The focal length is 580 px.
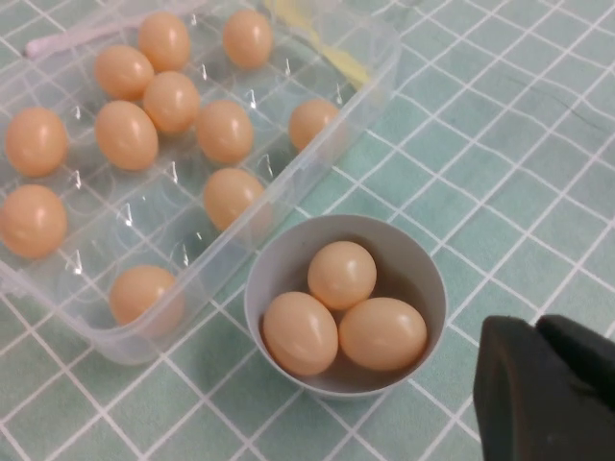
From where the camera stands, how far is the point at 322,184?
440 millimetres

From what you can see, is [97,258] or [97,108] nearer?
[97,258]

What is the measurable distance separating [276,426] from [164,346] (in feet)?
0.277

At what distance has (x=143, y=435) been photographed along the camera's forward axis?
34.2 centimetres

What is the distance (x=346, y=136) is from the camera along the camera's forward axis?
42.2 cm

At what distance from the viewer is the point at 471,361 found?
35.9 cm

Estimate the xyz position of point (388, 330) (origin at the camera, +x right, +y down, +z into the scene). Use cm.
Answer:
(4.5, 5.4, 33.0)

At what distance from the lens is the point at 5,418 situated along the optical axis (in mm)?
349

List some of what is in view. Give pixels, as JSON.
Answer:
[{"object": "egg box", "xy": [377, 60]}]

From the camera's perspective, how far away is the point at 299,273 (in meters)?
0.387

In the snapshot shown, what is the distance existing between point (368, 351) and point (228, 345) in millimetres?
94

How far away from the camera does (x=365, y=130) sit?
46.0cm

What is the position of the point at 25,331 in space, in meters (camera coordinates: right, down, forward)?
(-0.183, 0.062, 0.380)

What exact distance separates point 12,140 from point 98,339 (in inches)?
7.59

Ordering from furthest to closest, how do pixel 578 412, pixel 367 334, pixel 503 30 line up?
pixel 503 30
pixel 367 334
pixel 578 412

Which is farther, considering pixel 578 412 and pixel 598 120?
pixel 598 120

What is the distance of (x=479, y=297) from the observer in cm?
38.3

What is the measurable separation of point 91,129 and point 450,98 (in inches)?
11.47
